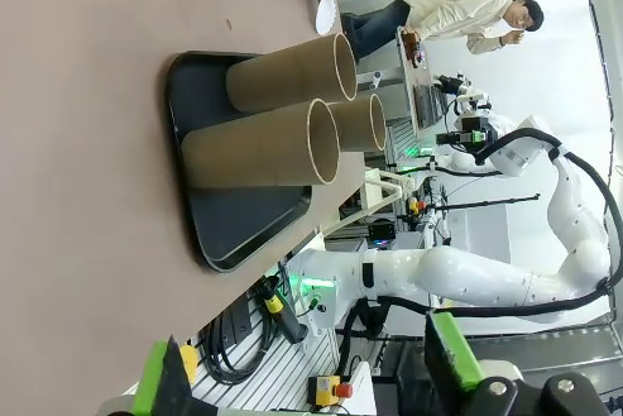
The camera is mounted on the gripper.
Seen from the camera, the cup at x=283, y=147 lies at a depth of 16.4 in.
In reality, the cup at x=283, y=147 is 2.7 in wide.
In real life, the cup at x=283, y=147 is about 6.4 in long.
